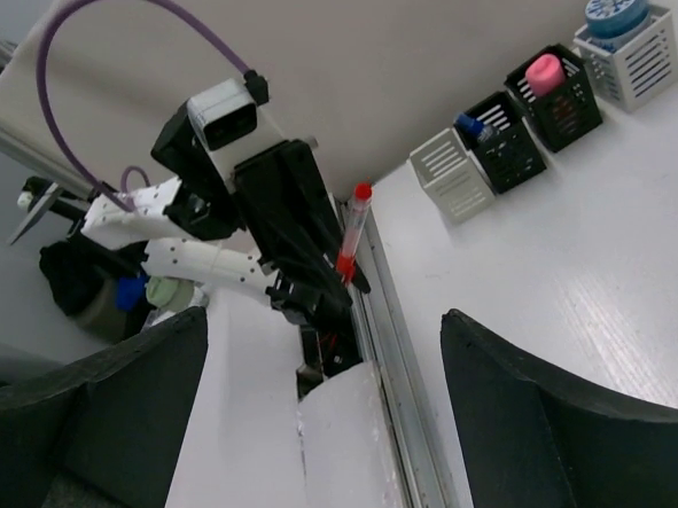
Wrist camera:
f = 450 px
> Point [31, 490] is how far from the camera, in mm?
Approx. 66 mm.
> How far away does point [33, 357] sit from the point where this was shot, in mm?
Approx. 2461 mm.
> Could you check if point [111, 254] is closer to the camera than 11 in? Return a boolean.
False
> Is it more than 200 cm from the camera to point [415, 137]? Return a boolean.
False
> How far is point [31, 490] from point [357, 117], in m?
Approx. 0.814 m.
